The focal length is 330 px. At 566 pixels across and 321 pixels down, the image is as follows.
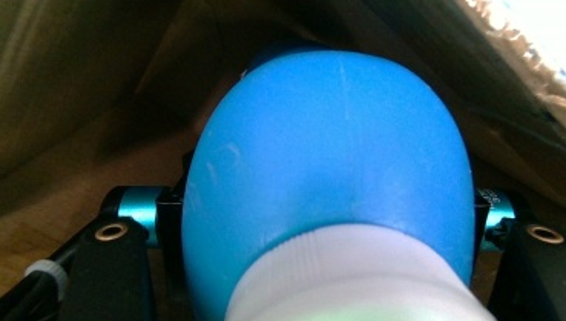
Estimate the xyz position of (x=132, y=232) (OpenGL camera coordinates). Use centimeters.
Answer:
(-3.3, -1.6, -7.3)

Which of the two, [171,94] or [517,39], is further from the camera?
[171,94]

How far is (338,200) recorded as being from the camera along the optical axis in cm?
6.1

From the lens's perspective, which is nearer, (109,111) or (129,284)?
(129,284)

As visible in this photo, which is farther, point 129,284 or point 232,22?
point 232,22

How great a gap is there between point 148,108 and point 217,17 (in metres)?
0.065

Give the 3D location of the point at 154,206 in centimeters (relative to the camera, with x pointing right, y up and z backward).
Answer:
(-3.3, -1.2, -8.5)

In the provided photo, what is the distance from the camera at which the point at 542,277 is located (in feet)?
0.207

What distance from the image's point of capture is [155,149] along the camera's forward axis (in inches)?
6.38

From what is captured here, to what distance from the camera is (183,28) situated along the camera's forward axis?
192 mm

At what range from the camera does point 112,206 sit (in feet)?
0.270

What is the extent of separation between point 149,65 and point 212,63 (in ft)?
0.120

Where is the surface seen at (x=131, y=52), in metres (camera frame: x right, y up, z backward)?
(-0.066, 0.047, -0.143)

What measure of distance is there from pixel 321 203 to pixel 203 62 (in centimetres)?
16.5

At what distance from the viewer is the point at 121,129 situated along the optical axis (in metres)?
0.153

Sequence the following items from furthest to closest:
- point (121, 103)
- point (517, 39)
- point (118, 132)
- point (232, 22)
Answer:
point (232, 22), point (121, 103), point (118, 132), point (517, 39)

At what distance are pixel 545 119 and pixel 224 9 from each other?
170mm

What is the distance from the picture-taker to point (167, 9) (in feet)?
0.542

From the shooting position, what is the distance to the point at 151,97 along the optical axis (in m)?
0.203

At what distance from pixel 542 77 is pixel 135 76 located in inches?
6.92

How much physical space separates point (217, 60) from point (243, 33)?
0.023 meters

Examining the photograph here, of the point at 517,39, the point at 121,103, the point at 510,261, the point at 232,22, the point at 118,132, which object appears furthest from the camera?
the point at 232,22

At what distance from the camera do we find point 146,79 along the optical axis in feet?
0.655
